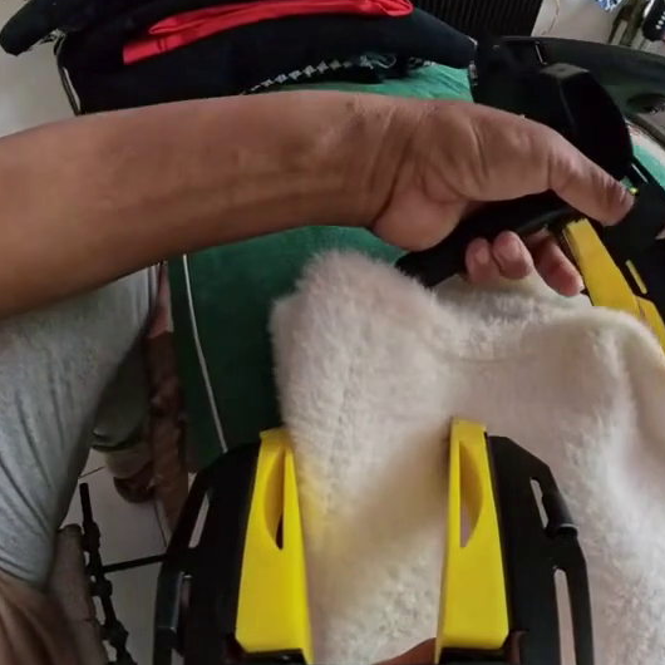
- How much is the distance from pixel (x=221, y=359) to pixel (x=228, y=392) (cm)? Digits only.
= 2.2
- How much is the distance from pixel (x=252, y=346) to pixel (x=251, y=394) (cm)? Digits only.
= 3.0
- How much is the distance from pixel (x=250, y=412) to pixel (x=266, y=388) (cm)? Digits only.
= 1.6
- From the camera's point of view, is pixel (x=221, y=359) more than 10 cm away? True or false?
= True.
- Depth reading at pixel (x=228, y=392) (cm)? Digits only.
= 19.2
